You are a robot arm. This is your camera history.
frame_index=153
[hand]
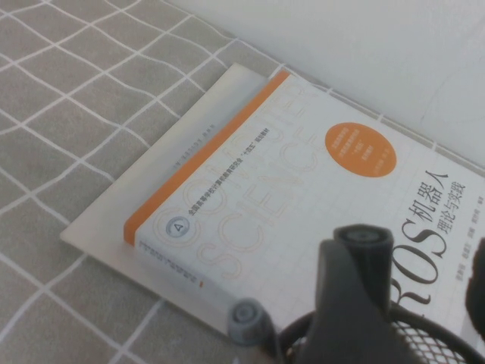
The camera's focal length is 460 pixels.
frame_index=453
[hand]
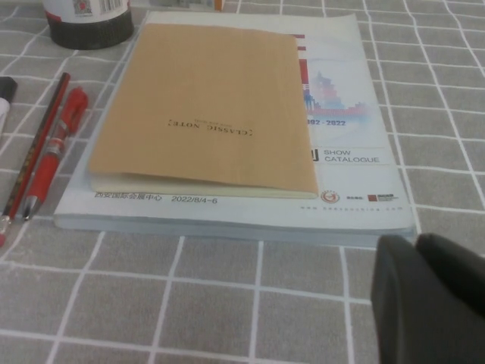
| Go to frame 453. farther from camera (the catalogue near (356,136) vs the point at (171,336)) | catalogue near (356,136) |
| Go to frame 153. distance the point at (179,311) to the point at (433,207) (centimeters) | 17.6 |
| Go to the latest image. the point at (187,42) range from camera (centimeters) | 40.0 |
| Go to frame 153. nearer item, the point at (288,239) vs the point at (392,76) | point at (288,239) |
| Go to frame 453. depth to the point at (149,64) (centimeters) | 37.0 |
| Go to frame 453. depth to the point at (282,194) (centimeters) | 28.3 |
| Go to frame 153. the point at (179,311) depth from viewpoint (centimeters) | 23.7 |
